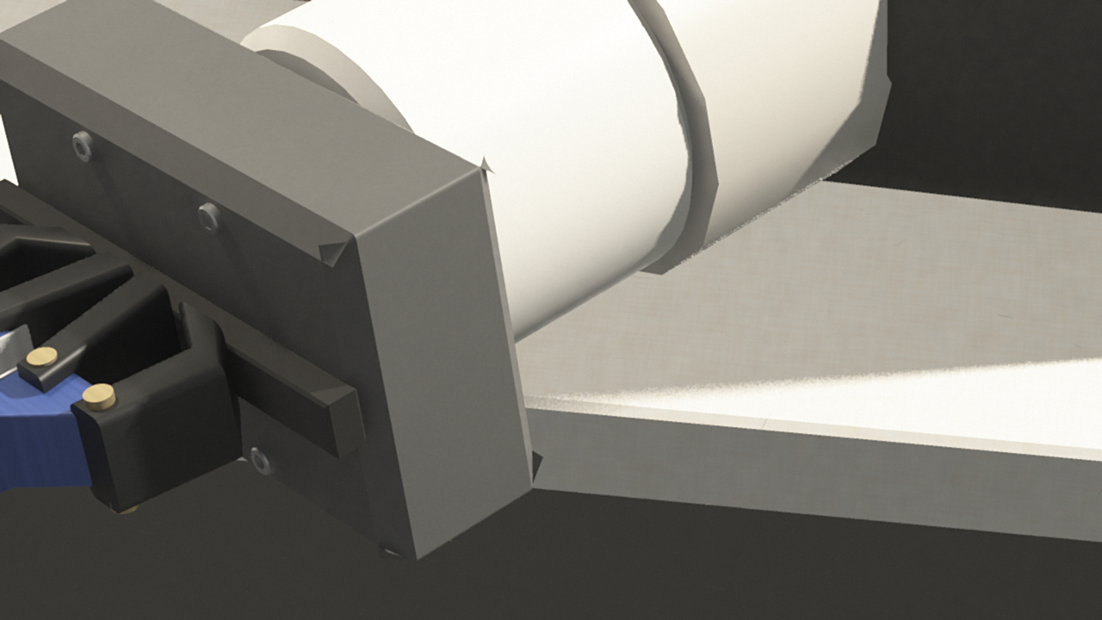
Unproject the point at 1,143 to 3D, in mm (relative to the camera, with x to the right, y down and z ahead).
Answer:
(-145, -44, 903)

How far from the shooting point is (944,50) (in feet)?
1.87

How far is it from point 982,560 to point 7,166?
3.670ft

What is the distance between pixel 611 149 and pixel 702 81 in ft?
0.06

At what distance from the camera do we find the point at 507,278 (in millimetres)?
536

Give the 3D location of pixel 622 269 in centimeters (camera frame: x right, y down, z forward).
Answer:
(1.2, -0.7, 56.0)

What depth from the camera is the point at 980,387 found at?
2.720 feet

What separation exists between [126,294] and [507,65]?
0.07 m

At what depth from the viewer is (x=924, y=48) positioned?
0.57 m

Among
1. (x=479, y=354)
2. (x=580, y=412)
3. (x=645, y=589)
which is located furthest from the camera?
(x=645, y=589)

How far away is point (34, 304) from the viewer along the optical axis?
52.3 centimetres

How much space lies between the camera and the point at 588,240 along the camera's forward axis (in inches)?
21.46

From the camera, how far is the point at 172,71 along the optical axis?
53.6 centimetres

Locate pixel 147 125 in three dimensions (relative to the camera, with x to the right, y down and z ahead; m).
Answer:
(-0.062, -0.028, 0.524)

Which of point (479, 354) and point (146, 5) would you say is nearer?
point (479, 354)

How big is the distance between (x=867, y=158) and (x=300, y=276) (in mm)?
132

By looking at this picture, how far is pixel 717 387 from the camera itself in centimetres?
82.8

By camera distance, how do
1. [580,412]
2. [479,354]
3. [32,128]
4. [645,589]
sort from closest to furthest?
[479,354] → [32,128] → [580,412] → [645,589]

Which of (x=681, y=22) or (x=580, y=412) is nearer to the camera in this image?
(x=681, y=22)

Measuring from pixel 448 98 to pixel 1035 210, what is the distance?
15.05 inches

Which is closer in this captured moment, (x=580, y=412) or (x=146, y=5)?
(x=146, y=5)

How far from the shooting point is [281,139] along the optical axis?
0.51 metres
